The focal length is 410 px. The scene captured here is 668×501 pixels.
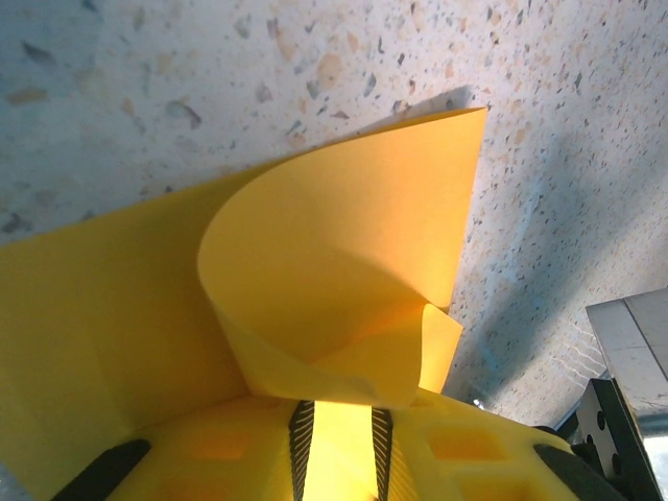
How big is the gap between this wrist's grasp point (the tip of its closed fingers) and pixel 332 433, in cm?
1.8

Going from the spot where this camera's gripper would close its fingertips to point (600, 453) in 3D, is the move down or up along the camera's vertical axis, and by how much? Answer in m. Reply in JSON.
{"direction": "down", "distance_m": 0.037}

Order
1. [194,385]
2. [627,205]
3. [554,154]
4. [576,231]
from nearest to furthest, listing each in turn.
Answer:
[194,385] → [554,154] → [576,231] → [627,205]

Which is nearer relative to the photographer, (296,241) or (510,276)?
(296,241)

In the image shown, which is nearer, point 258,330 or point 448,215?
point 258,330

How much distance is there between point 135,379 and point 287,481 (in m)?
0.03

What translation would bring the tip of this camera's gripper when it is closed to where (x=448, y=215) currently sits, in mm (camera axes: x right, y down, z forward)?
(26, -42, 3)

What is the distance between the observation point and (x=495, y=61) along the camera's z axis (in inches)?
3.36

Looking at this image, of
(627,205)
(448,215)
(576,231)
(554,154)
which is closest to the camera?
(448,215)

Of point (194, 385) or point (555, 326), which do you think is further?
point (555, 326)

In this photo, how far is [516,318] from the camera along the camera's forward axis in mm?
165

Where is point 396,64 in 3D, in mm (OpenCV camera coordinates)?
(11, -32, 69)

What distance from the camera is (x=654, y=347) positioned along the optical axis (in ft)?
0.31

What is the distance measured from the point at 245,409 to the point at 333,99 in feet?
0.18

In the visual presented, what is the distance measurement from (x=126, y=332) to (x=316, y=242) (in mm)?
34

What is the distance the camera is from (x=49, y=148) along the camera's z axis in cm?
4.4

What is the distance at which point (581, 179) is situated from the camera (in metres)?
0.15

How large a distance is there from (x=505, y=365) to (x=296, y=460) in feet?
0.44

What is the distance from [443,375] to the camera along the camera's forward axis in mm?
134

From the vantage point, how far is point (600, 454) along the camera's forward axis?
0.14 m

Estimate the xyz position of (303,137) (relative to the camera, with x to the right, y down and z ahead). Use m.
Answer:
(-0.005, -0.018, 0.063)

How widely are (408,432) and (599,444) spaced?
12.1cm

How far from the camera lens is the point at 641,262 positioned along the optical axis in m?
0.29

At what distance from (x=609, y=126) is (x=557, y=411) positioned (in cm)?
27.6

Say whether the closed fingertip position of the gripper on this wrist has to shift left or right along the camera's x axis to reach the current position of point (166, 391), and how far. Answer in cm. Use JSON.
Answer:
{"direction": "left", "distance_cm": 2.9}

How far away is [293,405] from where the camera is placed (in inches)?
2.99

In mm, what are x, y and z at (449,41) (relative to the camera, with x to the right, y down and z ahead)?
(21, -39, 75)
